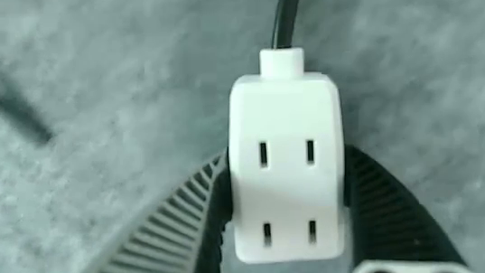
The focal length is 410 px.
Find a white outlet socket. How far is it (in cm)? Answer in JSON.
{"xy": [286, 126], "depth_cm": 9.5}
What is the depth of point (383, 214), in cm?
8.5
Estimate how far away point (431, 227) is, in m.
0.082
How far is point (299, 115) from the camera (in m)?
0.095
